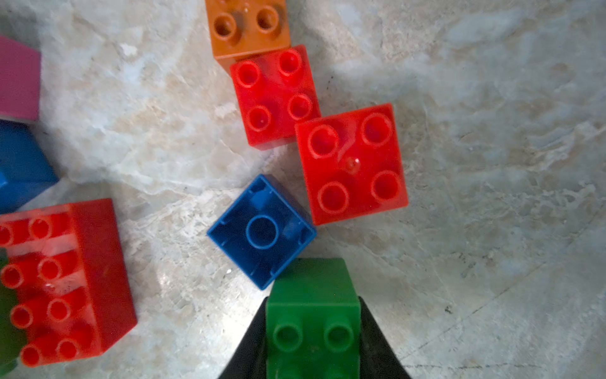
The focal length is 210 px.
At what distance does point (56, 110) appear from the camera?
100mm

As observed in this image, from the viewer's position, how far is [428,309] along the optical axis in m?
0.109

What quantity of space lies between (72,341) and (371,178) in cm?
13.6

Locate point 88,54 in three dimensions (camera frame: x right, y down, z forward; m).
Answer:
(-0.103, -0.058, 0.099)

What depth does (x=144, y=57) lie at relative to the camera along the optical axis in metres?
0.100

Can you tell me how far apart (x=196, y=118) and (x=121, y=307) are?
0.302 feet

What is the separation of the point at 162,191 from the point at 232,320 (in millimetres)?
69

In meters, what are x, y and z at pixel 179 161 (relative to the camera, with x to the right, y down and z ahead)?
(-0.063, -0.011, 0.103)

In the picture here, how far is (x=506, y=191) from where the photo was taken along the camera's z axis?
0.107 m

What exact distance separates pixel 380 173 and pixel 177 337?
124mm

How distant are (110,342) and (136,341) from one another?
0.014m

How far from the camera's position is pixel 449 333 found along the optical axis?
4.35 inches

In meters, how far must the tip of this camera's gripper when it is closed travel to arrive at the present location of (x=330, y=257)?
0.024

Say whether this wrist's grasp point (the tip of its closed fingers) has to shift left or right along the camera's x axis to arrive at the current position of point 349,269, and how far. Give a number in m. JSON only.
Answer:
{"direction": "right", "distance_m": 0.020}

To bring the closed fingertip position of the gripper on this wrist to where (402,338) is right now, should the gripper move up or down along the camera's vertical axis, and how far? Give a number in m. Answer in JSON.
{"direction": "down", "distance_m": 0.022}

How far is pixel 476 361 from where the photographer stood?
0.366 ft

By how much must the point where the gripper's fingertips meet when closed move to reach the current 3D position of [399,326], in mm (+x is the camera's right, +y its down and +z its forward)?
(46, 16, 14)

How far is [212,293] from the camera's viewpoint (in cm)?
10.7

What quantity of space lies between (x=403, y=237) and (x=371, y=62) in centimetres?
8.1

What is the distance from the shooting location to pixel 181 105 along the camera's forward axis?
0.332ft

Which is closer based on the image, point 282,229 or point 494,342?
point 282,229

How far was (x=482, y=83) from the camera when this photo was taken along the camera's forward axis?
0.340 ft

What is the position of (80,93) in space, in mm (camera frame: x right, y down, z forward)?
(-108, -41, 100)
